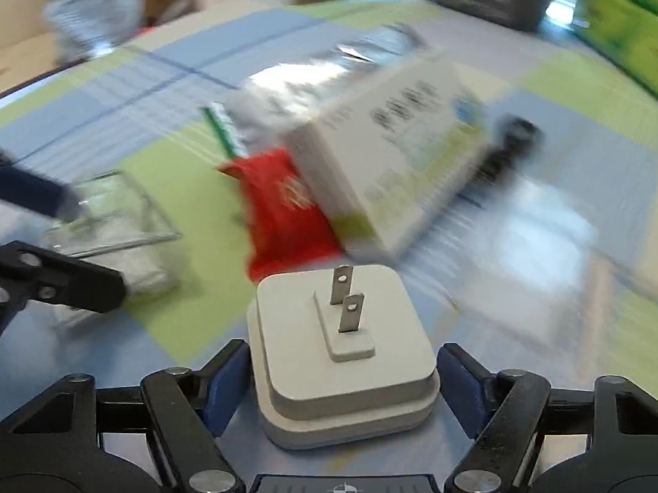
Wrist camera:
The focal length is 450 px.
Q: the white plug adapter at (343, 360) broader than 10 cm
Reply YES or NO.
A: NO.
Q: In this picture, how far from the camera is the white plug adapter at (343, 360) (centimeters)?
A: The range from the camera to the white plug adapter at (343, 360) is 12.3 cm.
